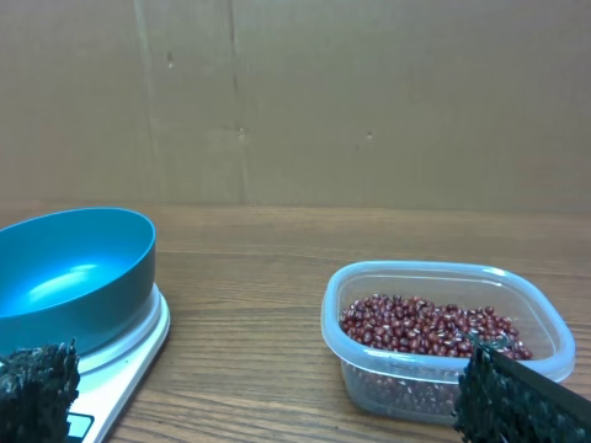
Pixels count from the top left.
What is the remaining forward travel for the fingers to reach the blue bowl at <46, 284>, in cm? approx. 24.9 cm
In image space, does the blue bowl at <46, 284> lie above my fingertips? yes
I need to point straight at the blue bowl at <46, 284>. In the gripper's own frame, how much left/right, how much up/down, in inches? left 8.7 in; down 5.7 in
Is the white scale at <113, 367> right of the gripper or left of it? left
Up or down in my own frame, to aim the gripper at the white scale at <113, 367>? down
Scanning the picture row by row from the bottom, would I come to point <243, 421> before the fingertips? yes
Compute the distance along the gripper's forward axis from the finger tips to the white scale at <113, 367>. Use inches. approx. 6.5 in
